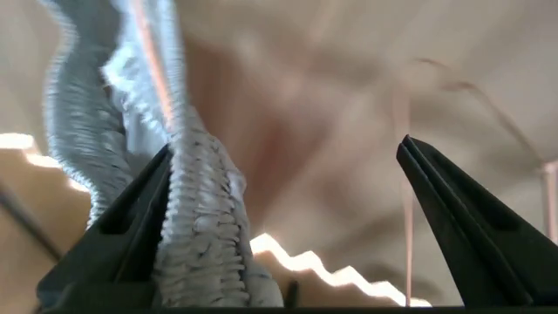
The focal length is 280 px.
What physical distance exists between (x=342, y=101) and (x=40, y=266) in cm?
95.4

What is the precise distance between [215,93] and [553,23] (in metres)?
0.414

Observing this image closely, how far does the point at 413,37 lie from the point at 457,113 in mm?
148

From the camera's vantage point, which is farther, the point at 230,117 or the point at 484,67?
the point at 230,117

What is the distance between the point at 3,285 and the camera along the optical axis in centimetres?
74.6

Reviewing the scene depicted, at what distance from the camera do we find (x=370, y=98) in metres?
0.405

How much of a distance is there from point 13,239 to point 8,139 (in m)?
0.309

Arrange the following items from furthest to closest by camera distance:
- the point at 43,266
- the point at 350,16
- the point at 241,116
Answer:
the point at 43,266 > the point at 241,116 > the point at 350,16

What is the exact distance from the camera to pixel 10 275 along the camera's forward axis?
2.495ft

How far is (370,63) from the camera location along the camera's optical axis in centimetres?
35.6

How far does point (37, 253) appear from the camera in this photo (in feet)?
2.643

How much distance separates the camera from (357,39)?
1.102ft

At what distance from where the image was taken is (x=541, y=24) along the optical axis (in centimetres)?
28.8

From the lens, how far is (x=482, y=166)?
473mm

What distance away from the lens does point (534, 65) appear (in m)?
0.324

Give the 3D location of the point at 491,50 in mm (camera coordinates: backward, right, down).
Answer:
(-318, 245, -124)

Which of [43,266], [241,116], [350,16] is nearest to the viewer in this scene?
[350,16]

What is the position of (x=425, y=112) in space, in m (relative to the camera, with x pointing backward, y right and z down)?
(-0.408, 0.216, -0.066)

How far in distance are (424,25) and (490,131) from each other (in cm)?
21.2

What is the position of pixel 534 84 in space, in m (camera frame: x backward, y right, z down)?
(-0.342, 0.316, -0.092)

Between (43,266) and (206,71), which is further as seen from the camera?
(43,266)
